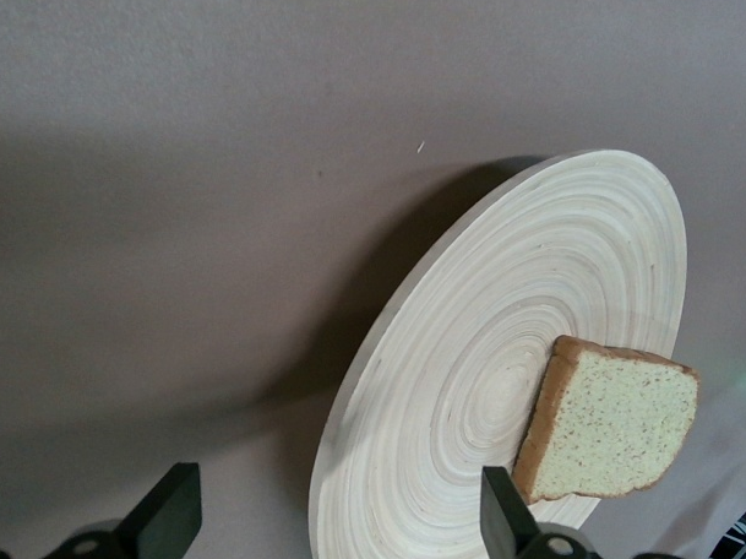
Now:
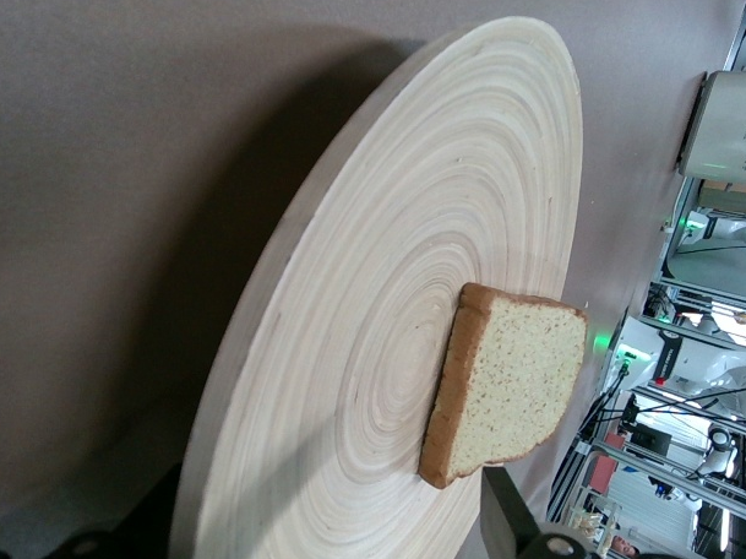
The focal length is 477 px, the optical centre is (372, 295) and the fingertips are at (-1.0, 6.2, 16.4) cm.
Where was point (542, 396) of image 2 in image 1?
[640, 444]
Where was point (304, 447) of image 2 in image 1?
[403, 444]
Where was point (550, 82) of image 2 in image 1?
[636, 184]
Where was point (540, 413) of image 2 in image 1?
[638, 460]
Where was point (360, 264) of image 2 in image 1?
[450, 323]
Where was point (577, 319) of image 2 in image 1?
[685, 376]
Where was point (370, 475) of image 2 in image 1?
[461, 479]
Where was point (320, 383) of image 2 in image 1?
[417, 402]
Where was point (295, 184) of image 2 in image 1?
[401, 277]
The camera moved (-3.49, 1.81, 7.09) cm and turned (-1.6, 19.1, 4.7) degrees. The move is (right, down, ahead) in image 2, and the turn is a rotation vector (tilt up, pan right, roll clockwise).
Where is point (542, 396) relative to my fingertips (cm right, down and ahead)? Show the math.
In image 1: (640, 444)
Lens distortion: small
Corrected for the turn = (640, 444) rotated by (1.6, -19.1, -4.7) degrees = (466, 399)
Disparity in x = 466 - 542 = -76 px
Pixels from centre = 466 - 372 = 94 px
Depth = (focal length · move right - pixels from centre · move ahead) / disparity = (477 · (-3.49) - 94 · 7.09) / (-76) = (-1664.73 - 666.46) / (-76) = -2331.19 / (-76) = 30.7 cm
Right of the camera = (x - centre x) · depth / focal length = (542 - 372) · 30.7 / 477 = 10.9 cm
Down from the camera = (y - centre y) · depth / focal length = (396 - 295) · 30.7 / 477 = 6.5 cm
Offset = (right, down, depth) - fingertips = (10.9, 6.5, 30.7) - (-1.0, 6.2, 16.4) = (11.9, 0.3, 14.3) cm
Between the fingers? no
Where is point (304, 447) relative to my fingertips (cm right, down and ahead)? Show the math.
In image 1: (403, 444)
Lens distortion: small
Corrected for the turn = (403, 444) rotated by (1.6, -19.1, -4.7) degrees = (254, 437)
Disparity in x = 254 - 304 = -50 px
Pixels from centre = 254 - 372 = -118 px
Depth = (focal length · move right - pixels from centre · move ahead) / disparity = (477 · (-3.49) - (-118) · 7.09) / (-50) = (-1664.73 - (-836.62)) / (-50) = -828.11 / (-50) = 16.6 cm
Right of the camera = (x - centre x) · depth / focal length = (304 - 372) · 16.6 / 477 = -2.4 cm
Down from the camera = (y - centre y) · depth / focal length = (447 - 295) · 16.6 / 477 = 5.3 cm
Offset = (right, down, depth) - fingertips = (-2.4, 5.3, 16.6) - (-1.0, 6.2, 16.4) = (-1.4, -0.9, 0.2) cm
Between the fingers? yes
